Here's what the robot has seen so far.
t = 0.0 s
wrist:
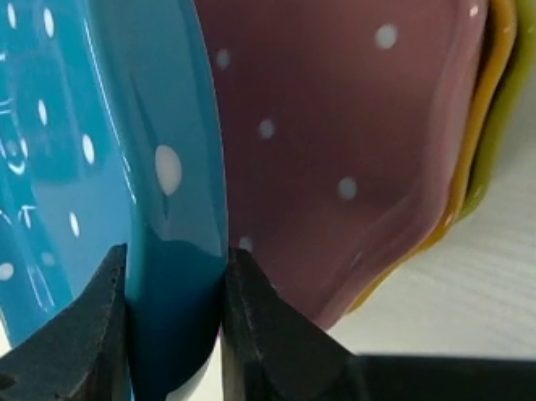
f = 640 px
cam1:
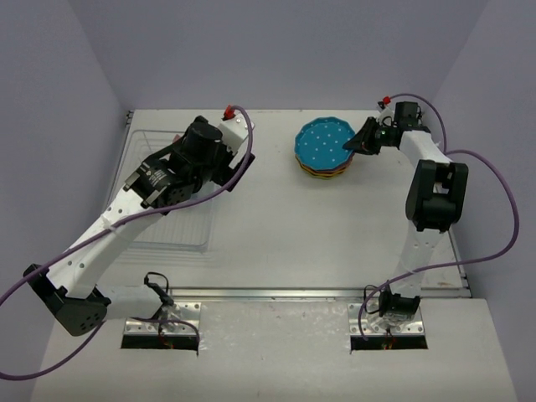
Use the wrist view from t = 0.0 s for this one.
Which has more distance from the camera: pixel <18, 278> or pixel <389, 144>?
Pixel <18, 278> lies farther out.

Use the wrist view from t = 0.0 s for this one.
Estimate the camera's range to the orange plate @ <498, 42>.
Its depth is about 159 mm.

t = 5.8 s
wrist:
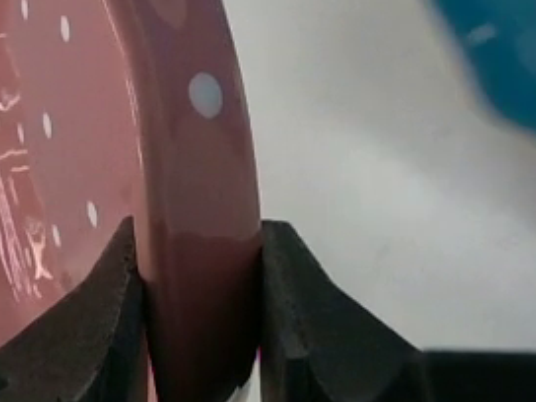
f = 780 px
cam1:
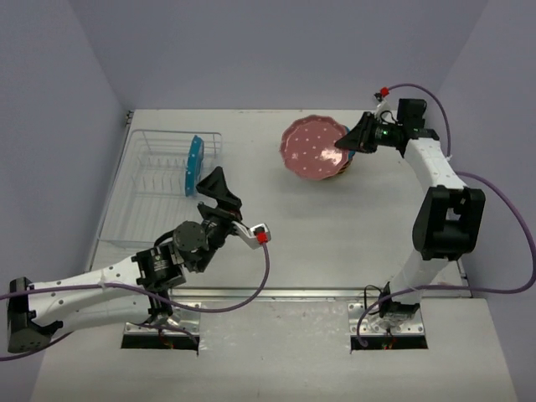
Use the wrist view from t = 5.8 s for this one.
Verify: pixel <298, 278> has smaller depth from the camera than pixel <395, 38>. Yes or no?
yes

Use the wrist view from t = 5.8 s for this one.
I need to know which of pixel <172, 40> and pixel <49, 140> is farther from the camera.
Pixel <49, 140> is further.

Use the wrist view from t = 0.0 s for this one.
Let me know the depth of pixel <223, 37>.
That's 207 mm.

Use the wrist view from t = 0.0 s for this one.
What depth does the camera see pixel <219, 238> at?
Looks like 123 mm.

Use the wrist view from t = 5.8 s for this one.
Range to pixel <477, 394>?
Roughly 39 mm.

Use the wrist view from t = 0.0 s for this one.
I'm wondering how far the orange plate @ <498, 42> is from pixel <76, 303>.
roughly 117 mm

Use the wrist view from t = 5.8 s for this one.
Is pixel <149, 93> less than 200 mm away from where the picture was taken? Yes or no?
yes

